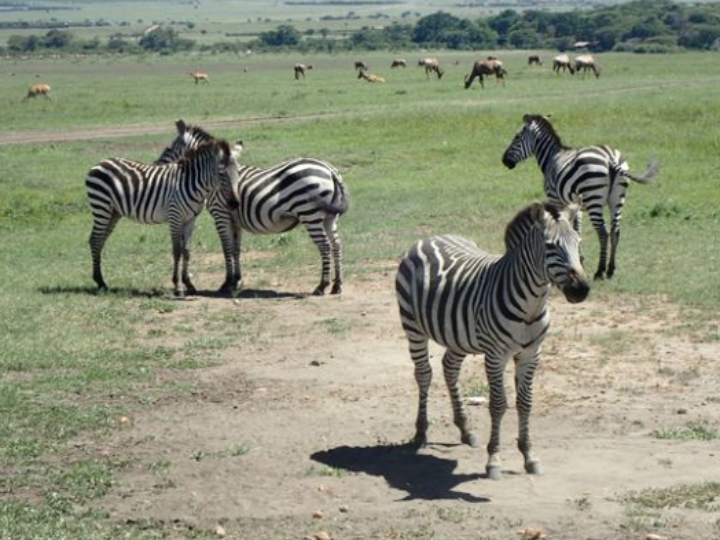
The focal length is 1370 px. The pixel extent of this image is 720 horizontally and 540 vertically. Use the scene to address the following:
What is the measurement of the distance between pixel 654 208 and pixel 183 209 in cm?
848

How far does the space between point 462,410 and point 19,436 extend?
3390mm

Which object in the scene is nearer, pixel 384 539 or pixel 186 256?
pixel 384 539

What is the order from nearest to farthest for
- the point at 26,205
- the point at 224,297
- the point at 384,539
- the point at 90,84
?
the point at 384,539 < the point at 224,297 < the point at 26,205 < the point at 90,84

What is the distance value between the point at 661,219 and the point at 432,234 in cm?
392

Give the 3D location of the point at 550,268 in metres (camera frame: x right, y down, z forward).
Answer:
(1.26, -0.01, 9.07)

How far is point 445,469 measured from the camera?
9697 millimetres

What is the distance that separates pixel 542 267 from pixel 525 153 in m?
9.44

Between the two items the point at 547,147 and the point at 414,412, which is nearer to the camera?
the point at 414,412

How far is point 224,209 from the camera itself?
54.0 feet

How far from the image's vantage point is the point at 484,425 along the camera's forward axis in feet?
35.2

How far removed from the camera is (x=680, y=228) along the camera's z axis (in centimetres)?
1985

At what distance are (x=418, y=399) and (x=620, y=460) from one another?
2.13 metres

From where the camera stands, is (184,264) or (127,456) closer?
(127,456)

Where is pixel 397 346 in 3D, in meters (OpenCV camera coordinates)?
(0.37, 0.75, 13.34)

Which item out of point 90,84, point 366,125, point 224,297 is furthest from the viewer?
point 90,84

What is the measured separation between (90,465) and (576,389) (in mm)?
4201

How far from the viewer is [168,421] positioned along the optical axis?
11059 millimetres

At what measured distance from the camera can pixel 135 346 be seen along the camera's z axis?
1359cm

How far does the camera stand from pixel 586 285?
8.82 m

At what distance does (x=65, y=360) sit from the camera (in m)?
12.9

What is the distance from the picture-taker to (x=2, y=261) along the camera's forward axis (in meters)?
19.0

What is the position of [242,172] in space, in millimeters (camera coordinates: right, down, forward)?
(-1437, -1193, 16818)
